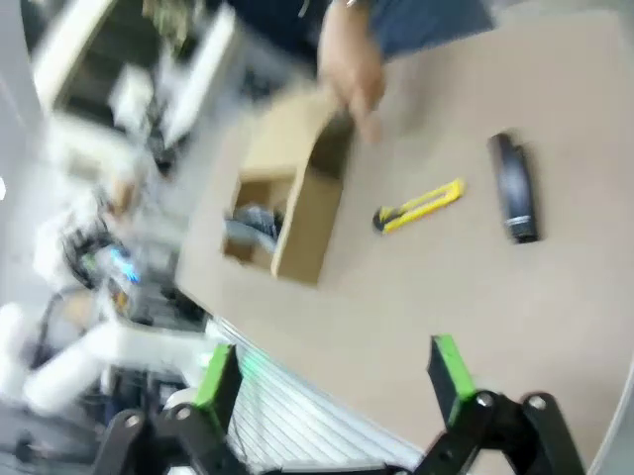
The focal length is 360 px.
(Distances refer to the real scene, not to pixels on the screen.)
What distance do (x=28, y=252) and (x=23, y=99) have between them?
2497mm

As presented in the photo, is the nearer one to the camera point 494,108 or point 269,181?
point 494,108

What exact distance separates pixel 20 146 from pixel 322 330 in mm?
5467

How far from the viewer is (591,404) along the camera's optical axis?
0.24 metres

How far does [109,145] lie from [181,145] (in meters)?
1.70

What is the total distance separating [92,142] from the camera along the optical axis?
16.121ft

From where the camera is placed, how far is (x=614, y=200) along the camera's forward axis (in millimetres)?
272

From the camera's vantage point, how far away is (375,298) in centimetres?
49.3

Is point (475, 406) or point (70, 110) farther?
point (70, 110)

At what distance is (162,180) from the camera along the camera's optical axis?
4.86 m

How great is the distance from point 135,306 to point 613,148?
2.39 meters

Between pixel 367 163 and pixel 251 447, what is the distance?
2.547ft

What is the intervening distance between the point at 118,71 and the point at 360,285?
6477 millimetres

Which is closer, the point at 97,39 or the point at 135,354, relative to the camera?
the point at 135,354

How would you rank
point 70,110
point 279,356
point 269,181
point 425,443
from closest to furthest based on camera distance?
1. point 425,443
2. point 279,356
3. point 269,181
4. point 70,110

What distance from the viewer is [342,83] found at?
447 mm

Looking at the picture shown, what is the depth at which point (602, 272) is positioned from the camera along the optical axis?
0.27 m

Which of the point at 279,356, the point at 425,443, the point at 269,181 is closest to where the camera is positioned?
the point at 425,443

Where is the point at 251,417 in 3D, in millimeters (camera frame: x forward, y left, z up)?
(875, 176, -465)

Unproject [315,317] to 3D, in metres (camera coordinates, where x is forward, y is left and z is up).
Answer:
(0.577, 0.001, -0.119)

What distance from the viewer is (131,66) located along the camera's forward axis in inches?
201.80

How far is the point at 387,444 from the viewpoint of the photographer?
0.55 meters

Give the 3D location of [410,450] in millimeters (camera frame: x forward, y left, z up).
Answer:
(510, -157, -342)
